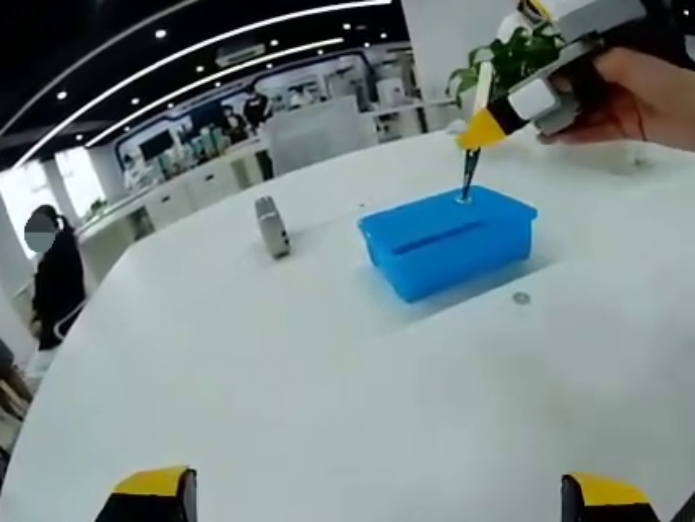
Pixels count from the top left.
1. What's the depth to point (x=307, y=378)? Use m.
Approximately 0.274 m.
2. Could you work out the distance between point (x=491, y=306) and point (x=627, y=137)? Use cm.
Approximately 19.3 cm.
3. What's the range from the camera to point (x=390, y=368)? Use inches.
Approximately 10.2 in.
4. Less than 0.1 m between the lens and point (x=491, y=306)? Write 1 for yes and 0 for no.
0
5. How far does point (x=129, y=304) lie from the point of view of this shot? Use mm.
Approximately 545 mm.
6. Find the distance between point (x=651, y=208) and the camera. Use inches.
Approximately 14.4 in.
